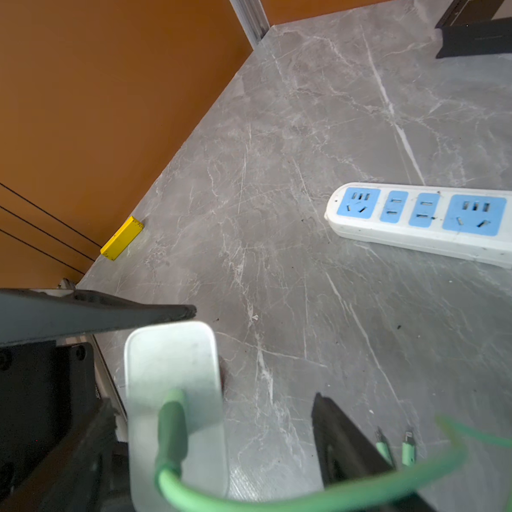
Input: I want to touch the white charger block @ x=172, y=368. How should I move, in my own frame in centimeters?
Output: left: 1.4, up: 1.3, forward: 0.6
